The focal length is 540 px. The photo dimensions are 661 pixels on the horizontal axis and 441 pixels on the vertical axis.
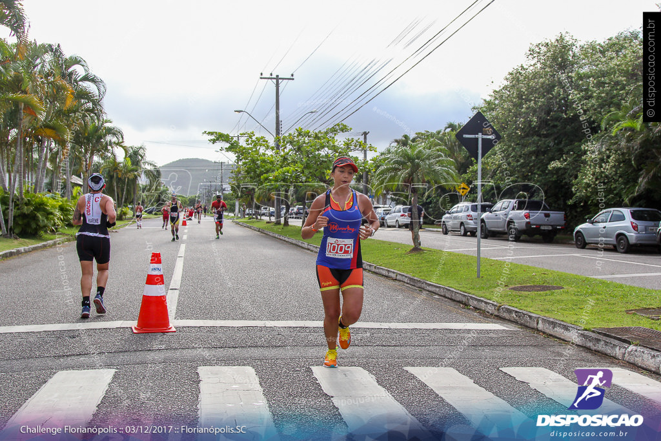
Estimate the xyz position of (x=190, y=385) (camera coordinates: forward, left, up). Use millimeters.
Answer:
(4215, 1098, -1298)

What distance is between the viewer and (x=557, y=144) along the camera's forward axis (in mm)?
25062

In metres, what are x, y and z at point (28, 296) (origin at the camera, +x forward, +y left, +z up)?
(8.20, 4.61, -1.16)

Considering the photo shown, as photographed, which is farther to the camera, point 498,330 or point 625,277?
point 625,277

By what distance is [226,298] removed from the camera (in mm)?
8305

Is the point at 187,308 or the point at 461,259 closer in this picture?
the point at 187,308

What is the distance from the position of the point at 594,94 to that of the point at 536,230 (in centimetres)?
582

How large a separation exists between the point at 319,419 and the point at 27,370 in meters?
2.65

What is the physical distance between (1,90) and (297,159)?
12.2m

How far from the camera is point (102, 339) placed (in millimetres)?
5621

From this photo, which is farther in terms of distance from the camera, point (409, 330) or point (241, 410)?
point (409, 330)

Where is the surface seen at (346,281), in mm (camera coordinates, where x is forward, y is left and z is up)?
(4746, -140, -537)

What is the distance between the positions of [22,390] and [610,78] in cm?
2237

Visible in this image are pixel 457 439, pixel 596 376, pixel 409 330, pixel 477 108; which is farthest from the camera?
pixel 477 108

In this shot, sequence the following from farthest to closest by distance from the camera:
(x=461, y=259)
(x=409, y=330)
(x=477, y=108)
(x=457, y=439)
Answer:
(x=477, y=108) > (x=461, y=259) > (x=409, y=330) > (x=457, y=439)

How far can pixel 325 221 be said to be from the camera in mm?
4625

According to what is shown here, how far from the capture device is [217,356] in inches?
200

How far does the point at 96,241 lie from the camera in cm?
684

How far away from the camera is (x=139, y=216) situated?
34.4m

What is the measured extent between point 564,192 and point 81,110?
77.2ft

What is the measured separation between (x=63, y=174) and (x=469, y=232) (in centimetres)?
2732

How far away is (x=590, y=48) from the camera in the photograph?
23.7 metres

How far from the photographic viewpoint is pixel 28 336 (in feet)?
18.8
